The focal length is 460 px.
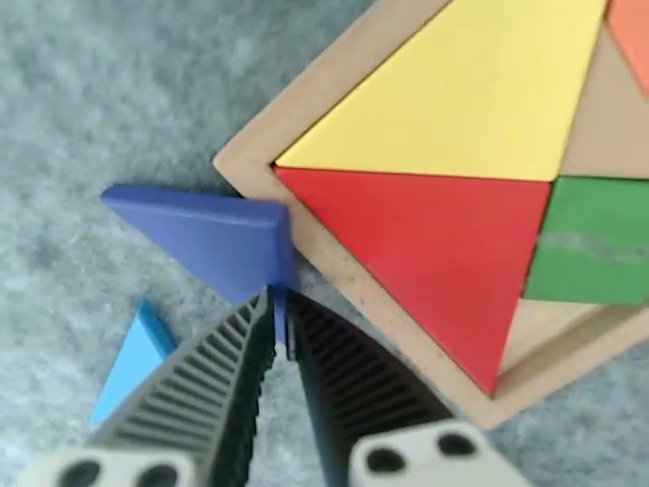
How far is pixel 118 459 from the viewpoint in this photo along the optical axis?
69 millimetres

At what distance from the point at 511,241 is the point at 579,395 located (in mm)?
63

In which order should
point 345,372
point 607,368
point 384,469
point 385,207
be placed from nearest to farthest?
point 384,469
point 345,372
point 385,207
point 607,368

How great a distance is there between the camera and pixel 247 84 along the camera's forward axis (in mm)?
112

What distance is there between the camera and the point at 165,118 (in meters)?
0.116

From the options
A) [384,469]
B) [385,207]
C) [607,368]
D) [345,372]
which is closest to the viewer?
[384,469]

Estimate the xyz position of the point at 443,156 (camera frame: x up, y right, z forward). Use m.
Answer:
(0.019, 0.031, 0.109)

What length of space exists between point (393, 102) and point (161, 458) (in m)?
0.082

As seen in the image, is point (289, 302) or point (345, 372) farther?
point (289, 302)

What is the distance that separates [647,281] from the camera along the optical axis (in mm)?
124

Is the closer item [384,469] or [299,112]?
[384,469]

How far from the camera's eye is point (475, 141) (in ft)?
0.352

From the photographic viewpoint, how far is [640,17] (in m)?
0.092

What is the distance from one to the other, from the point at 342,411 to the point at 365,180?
0.054 meters

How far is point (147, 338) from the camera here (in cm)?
13.5

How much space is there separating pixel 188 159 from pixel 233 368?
57 millimetres

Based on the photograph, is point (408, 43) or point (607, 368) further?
point (607, 368)

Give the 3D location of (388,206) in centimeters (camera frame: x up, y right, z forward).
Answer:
(0.8, 1.9, 11.5)

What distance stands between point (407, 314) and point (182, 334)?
6.9cm

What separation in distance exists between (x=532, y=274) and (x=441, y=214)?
0.105ft

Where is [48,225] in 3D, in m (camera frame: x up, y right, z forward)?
(0.003, -0.073, 0.127)

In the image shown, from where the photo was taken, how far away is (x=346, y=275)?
0.125 metres

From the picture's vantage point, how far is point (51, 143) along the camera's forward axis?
11.9 cm
